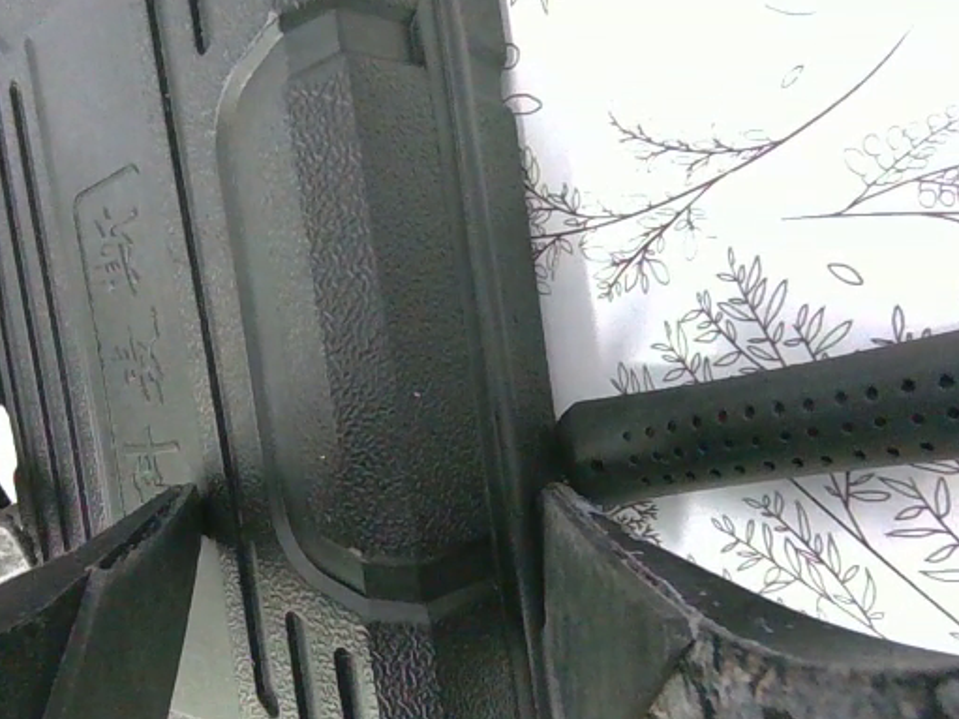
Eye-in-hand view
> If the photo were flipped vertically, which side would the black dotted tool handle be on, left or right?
right
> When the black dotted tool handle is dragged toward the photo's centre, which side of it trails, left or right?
right
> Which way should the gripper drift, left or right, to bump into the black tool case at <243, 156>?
left
